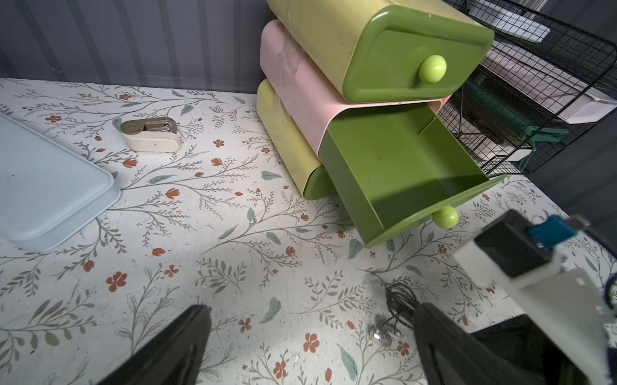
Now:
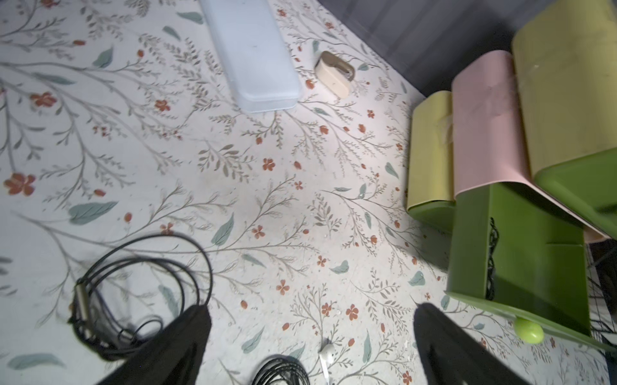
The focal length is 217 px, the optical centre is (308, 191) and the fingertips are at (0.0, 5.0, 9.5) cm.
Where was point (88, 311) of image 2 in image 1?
out of view
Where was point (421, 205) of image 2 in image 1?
[306, 186]
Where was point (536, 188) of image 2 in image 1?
[357, 105]
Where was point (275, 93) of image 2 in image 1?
[70, 206]
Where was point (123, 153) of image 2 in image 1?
out of view
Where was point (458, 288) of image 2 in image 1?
[368, 237]
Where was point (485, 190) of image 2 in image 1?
[327, 136]
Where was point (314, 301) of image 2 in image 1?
[260, 375]
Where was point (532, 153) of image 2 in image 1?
[331, 80]
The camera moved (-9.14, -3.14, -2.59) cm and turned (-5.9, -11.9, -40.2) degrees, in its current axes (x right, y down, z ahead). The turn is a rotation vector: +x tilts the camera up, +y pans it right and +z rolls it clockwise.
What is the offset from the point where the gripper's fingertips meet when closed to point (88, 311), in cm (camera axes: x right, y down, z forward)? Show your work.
In image 1: out of view, so can't triangulate
Depth by eye: about 16.2 cm
Right of the camera: about -16.5 cm
Down from the camera: about 8.4 cm
From the fingertips = (right, down, depth) - fingertips = (-16.5, 8.4, 16.2) - (0.0, 5.0, 9.5) = (-16.5, 3.4, 6.7) cm
Would the fingertips close on that exact spot? no
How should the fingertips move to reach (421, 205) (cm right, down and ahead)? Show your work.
In image 1: (306, 186)
Lens distortion: small
Corrected for the turn = (306, 186) rotated by (5.9, 11.9, 40.2) degrees = (360, 180)
Disparity in x = 360 - 421 = -61 px
Pixels from centre = 360 - 308 = 52 px
Depth = (focal length * move right - pixels from centre * move ahead) / disparity = (217 * (-9.14) - 52 * (-2.59)) / (-61) = (-1983.38 - (-134.68)) / (-61) = -1848.7 / (-61) = 30.3 cm
Right of the camera: about 15.9 cm
Down from the camera: about 1.8 cm
From the fingertips = (right, down, depth) - fingertips = (15.9, 1.8, 30.3) - (0.0, 5.0, 9.5) = (15.9, -3.2, 20.8) cm
Would the fingertips close on that exact spot? no
